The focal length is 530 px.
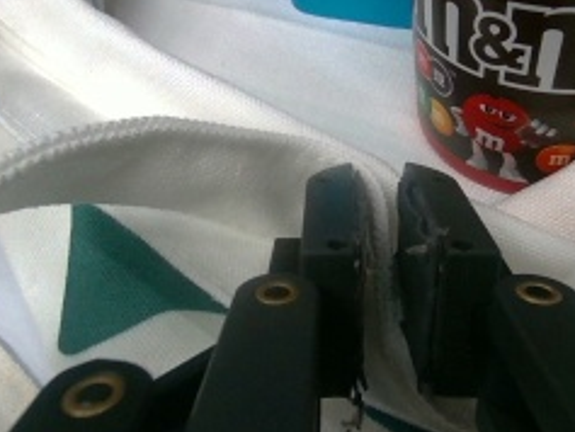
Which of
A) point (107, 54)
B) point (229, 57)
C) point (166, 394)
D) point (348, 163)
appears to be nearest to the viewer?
point (166, 394)

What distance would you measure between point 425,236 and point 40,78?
108 mm

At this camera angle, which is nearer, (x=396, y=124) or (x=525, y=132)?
(x=525, y=132)

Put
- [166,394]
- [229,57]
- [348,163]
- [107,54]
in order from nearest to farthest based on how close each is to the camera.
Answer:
1. [166,394]
2. [348,163]
3. [107,54]
4. [229,57]

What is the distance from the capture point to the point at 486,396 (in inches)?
2.82

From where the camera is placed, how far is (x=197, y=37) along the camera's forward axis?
191mm

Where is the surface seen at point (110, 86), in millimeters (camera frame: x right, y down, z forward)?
(-42, -31, 127)

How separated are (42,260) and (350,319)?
9.7 cm

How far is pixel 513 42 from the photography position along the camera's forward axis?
9.2 centimetres

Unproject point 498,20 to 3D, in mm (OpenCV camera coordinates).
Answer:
(38, -35, 90)

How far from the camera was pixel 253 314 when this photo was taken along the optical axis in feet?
0.218

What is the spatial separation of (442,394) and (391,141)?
0.272 feet

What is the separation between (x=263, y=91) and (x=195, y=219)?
7.4 cm

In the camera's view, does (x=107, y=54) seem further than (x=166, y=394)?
Yes

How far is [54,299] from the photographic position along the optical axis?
13.4 cm

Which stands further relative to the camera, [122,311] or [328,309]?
[122,311]

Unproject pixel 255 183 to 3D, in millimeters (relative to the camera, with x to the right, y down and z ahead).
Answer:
(-6, -6, 98)

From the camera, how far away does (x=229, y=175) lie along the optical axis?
9.6 cm

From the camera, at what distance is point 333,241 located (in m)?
0.076

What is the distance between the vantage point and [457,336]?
74mm

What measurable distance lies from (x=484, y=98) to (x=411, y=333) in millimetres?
54

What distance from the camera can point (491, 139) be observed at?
0.115 m

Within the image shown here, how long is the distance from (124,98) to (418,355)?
3.35 inches
